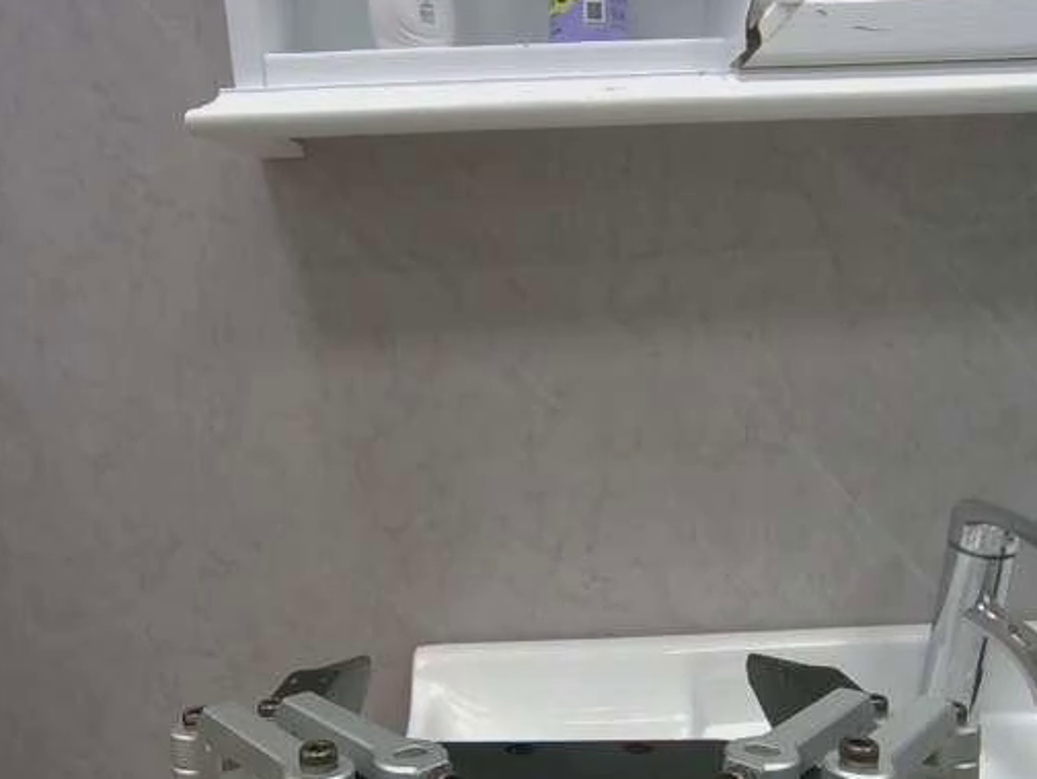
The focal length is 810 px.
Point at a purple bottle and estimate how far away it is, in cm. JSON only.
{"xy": [600, 21], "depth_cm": 43.9}
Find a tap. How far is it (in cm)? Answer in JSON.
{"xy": [988, 535], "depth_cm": 52.5}
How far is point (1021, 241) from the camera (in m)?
0.562
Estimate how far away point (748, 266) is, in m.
0.564
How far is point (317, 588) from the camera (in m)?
0.631
